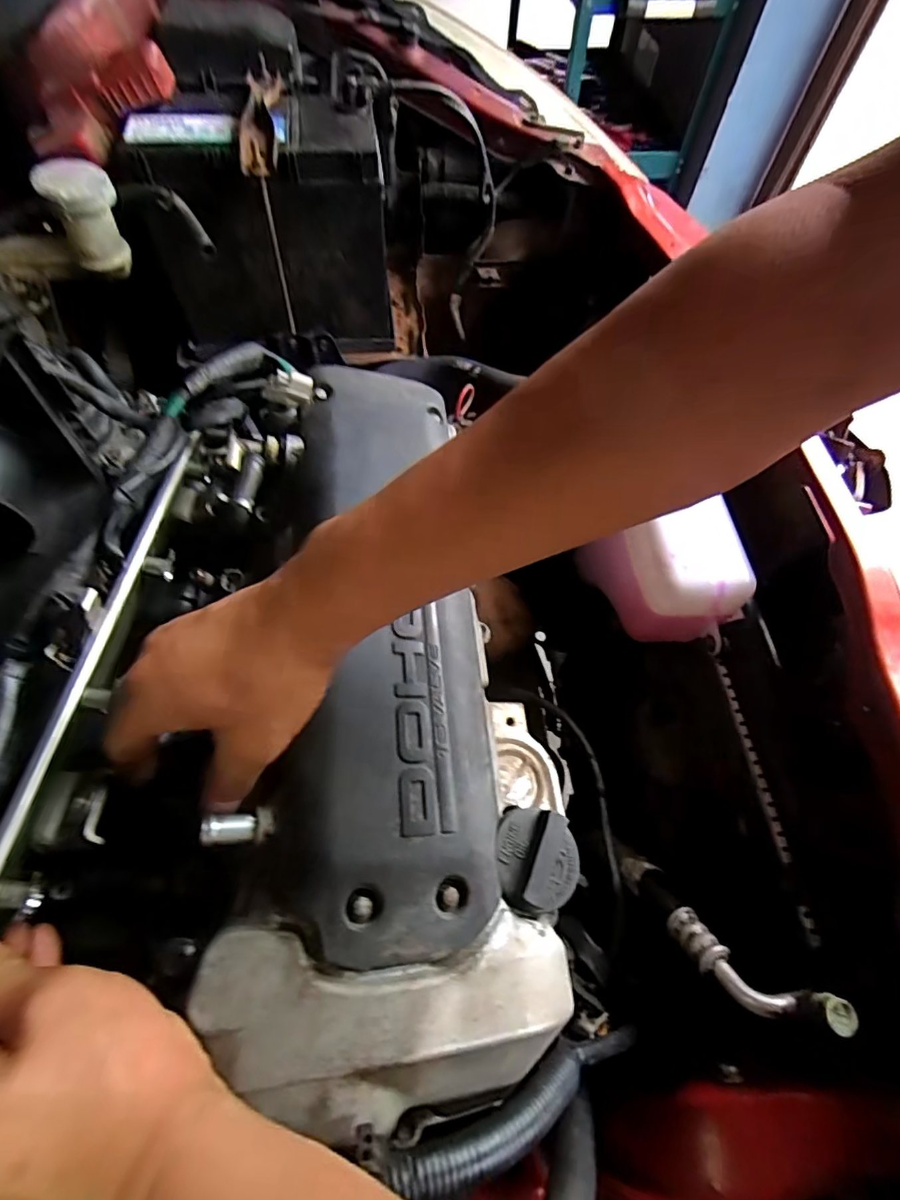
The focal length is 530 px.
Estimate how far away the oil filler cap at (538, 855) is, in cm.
29.6
